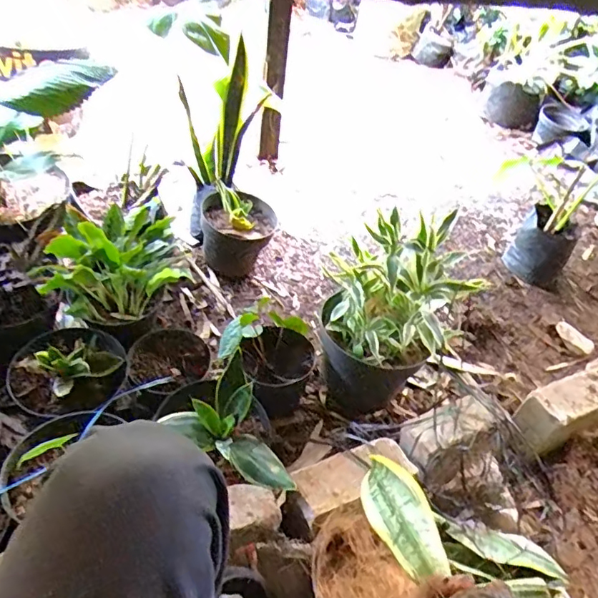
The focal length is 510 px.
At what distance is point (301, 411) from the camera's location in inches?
38.34

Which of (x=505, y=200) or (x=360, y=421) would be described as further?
(x=505, y=200)

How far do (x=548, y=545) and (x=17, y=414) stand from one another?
0.921 m

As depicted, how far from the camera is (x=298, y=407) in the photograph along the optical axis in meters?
0.978

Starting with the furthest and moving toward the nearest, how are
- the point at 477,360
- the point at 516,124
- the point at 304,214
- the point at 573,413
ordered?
1. the point at 516,124
2. the point at 304,214
3. the point at 477,360
4. the point at 573,413

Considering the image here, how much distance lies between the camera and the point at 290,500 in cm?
84.2

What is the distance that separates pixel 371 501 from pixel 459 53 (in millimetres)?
2280

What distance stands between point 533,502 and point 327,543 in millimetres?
445

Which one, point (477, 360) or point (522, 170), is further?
point (522, 170)

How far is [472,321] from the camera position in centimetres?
123.2

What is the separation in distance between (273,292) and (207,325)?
0.186 metres

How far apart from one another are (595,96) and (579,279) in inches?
35.58

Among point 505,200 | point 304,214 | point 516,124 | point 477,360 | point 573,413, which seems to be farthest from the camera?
point 516,124

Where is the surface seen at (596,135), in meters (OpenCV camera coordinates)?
(1.054, -0.578, 1.811)

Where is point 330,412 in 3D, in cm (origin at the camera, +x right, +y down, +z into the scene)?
(6.0, 21.7, 97.9)

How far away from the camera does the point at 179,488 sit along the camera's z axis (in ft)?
0.954

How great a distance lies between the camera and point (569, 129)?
1898mm

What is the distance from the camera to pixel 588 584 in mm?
821

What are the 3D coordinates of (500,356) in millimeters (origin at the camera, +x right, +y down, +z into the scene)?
(468, 134, 1190)

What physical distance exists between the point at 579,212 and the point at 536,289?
1.449 feet

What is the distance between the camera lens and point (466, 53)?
7.487 ft

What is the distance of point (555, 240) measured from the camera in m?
1.341

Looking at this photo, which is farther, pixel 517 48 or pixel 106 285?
pixel 517 48
